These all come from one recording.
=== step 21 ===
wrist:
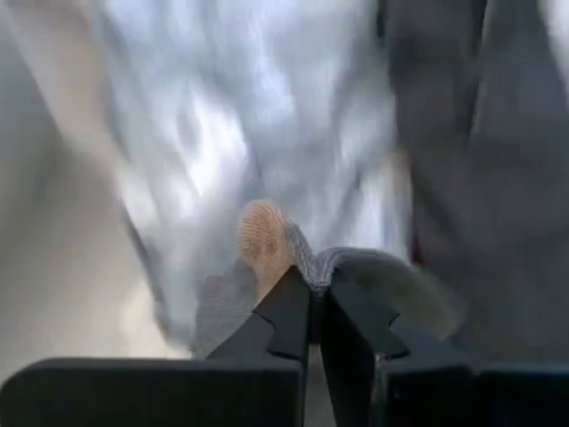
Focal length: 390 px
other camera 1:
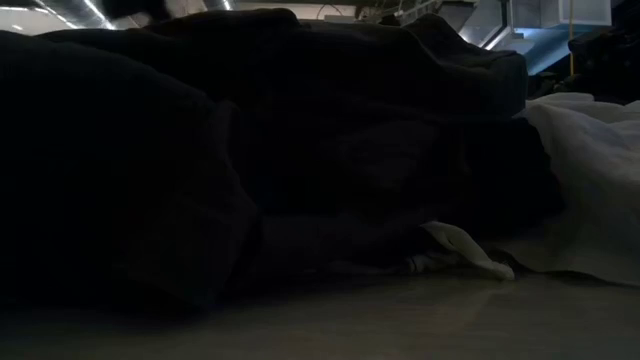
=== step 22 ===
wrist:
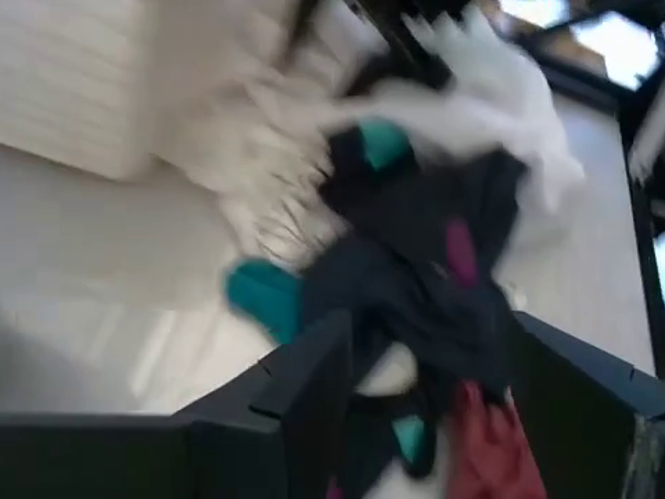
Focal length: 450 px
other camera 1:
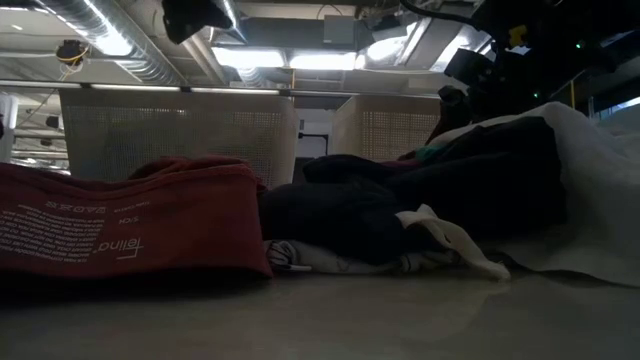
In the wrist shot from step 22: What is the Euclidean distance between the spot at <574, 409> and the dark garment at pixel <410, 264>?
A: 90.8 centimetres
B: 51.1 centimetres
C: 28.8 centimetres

C

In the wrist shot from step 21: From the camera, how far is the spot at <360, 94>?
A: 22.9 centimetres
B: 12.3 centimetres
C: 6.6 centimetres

A

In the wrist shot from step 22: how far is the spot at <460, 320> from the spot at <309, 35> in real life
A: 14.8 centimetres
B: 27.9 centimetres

B

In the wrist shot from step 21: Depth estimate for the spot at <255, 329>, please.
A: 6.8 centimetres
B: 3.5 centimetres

A

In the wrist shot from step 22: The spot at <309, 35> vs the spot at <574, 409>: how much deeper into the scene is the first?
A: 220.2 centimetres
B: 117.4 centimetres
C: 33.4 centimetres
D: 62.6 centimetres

C

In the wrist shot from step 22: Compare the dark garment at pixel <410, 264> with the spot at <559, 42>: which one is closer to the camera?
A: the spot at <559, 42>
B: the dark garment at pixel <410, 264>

B

